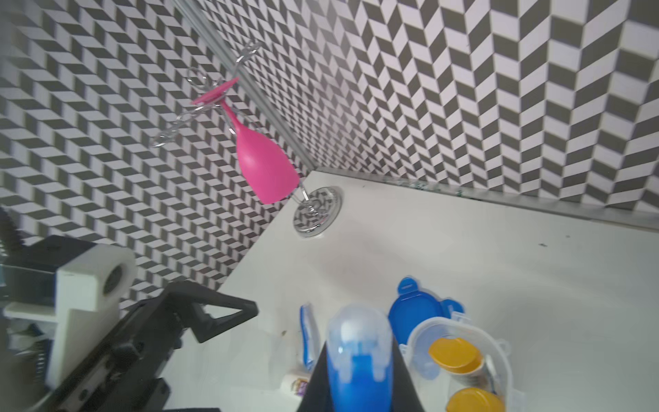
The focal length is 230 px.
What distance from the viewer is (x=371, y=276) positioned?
41.8 cm

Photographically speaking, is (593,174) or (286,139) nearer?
(593,174)

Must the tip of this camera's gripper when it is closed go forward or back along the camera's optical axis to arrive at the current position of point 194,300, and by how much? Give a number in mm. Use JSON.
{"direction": "forward", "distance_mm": 131}

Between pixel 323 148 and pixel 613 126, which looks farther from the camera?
pixel 323 148

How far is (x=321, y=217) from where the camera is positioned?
0.575m

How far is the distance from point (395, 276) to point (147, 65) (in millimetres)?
665

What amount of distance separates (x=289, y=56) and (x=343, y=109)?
0.485 ft

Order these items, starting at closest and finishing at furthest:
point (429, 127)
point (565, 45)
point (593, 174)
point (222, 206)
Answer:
1. point (565, 45)
2. point (593, 174)
3. point (429, 127)
4. point (222, 206)

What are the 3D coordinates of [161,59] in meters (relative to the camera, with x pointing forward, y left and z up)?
(0.514, 0.418, 0.326)

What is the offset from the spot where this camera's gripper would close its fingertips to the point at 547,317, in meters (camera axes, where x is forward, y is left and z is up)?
(0.175, -0.234, -0.060)

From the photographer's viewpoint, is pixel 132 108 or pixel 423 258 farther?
pixel 132 108

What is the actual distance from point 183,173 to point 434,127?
23.64 inches

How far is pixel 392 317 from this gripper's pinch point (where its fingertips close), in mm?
280

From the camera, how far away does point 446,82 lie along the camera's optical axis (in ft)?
1.009

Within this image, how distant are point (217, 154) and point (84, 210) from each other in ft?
0.941

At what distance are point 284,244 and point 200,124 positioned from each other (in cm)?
36.0

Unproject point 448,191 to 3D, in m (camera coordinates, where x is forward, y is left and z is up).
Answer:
(0.442, -0.193, 0.043)

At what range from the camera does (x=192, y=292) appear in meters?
0.226

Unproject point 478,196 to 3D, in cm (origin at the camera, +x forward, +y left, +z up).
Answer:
(40.0, -22.6, 3.1)

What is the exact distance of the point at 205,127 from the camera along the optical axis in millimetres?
599

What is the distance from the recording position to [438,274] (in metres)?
0.362

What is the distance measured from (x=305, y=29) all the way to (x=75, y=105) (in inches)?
18.46

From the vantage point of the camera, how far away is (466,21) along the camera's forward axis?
0.248 metres

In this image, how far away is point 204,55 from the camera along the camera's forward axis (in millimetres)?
567

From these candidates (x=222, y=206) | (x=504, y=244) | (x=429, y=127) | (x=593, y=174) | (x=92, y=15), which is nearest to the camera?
(x=593, y=174)

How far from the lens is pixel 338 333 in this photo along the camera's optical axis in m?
0.066

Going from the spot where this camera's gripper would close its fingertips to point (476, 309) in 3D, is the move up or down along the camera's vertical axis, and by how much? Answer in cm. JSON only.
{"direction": "down", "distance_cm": 6.7}
